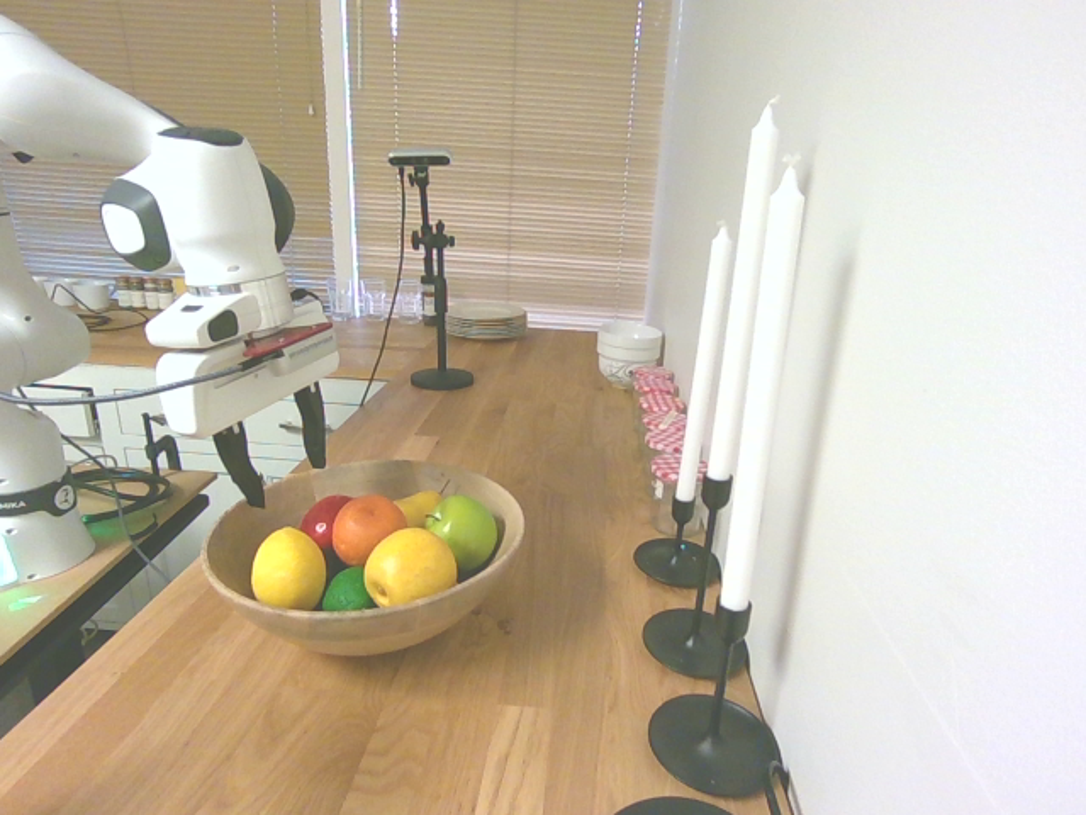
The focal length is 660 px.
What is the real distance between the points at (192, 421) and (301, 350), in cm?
14.3
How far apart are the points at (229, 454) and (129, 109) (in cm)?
40.0
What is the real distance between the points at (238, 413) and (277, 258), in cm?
15.0
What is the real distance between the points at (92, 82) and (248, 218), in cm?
30.2
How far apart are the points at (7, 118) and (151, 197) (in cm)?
24.1
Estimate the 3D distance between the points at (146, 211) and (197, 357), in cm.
14.1
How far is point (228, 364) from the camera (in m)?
0.606
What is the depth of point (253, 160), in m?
0.588
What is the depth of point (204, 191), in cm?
55.8
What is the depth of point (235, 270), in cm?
58.6
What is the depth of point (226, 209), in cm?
56.8
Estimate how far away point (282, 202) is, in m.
0.697
